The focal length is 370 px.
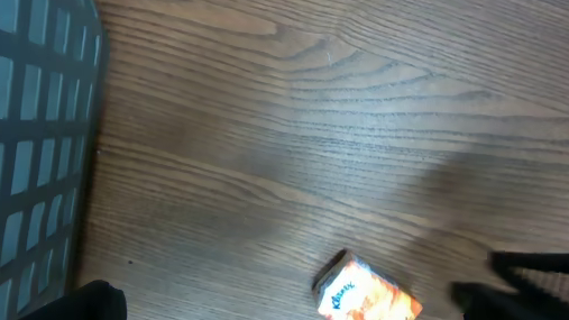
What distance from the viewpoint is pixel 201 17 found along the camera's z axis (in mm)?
294

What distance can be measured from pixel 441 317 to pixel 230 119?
0.255 meters

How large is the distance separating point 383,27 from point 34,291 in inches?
12.25

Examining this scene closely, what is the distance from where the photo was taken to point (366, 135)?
11.99 inches

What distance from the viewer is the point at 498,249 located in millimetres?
316

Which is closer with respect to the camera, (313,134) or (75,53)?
(75,53)

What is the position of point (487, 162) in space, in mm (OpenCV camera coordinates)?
(175, 2, 310)

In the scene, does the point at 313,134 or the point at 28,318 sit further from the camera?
the point at 313,134

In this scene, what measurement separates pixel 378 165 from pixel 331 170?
0.132 feet

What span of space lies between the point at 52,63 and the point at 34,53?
0.062 feet

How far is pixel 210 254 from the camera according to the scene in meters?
0.308

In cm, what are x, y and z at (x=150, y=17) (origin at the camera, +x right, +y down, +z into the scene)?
(-10.5, -11.2, 29.2)

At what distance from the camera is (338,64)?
0.300 m

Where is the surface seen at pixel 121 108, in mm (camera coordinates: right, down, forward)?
(-131, -41, 296)

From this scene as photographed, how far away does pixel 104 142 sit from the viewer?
29.8 cm

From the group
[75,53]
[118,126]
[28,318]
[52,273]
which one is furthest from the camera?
[118,126]

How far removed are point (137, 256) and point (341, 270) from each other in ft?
0.561

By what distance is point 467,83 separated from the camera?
0.999 ft

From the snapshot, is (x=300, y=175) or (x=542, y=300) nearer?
(x=542, y=300)

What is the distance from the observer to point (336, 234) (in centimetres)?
31.0

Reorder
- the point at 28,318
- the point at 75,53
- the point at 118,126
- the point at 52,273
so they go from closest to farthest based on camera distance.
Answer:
the point at 28,318 < the point at 75,53 < the point at 52,273 < the point at 118,126

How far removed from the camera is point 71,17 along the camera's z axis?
20.9 centimetres

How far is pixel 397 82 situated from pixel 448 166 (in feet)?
0.276
